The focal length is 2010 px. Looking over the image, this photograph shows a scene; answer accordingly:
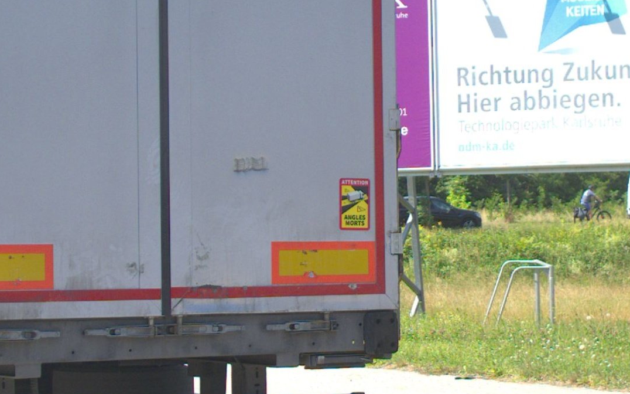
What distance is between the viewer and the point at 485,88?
117ft

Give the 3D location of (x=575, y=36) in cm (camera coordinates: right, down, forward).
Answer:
(453, -277, 3500)

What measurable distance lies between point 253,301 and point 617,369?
7.54m

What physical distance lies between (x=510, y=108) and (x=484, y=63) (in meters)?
0.93

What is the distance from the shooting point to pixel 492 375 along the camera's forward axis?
17051 millimetres

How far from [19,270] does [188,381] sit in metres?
2.43

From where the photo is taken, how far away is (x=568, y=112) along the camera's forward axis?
35.1 m

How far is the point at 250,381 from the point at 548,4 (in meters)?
25.9

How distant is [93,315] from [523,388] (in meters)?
8.02

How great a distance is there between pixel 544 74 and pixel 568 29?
883mm

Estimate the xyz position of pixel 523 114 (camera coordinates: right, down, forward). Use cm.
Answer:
(367, -144, 3535)

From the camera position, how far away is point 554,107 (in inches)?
1385

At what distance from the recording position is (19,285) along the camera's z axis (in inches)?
330

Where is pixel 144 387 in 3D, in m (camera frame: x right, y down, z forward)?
(-0.89, 0.98, 10.39)

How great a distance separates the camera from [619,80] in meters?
34.7

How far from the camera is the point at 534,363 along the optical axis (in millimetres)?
17019

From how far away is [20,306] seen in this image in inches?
331

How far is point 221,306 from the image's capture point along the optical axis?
8.83 meters
